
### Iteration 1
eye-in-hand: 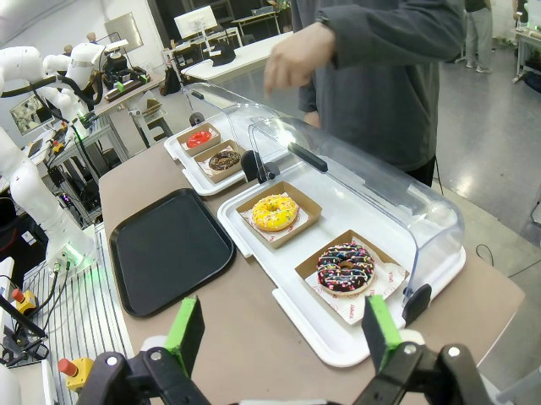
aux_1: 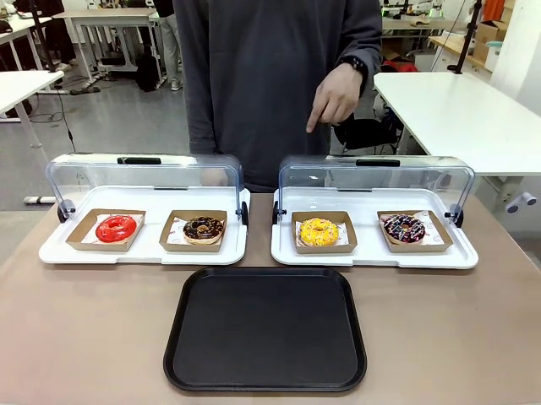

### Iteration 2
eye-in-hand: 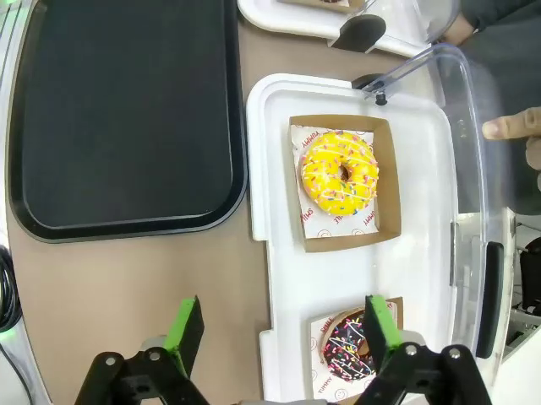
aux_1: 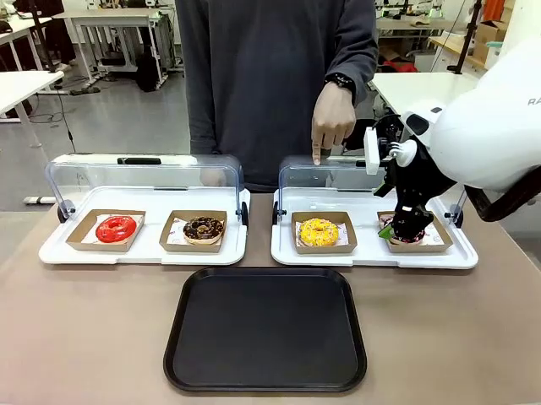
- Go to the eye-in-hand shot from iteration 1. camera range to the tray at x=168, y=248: 65.1 centimeters
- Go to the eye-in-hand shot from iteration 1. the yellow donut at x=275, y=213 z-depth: 58.8 centimeters
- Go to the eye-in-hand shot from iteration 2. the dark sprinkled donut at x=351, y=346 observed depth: 30.6 centimeters
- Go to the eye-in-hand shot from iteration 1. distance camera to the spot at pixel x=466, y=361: 8.2 centimeters
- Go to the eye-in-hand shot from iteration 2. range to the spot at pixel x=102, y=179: 27.7 centimeters
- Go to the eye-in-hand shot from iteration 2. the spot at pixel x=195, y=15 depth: 30.3 centimeters
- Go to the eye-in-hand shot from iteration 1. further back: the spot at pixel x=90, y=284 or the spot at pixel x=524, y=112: the spot at pixel x=524, y=112
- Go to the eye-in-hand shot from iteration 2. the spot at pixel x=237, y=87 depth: 30.7 centimeters
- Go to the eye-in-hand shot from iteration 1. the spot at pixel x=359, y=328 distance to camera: 40.9 centimeters
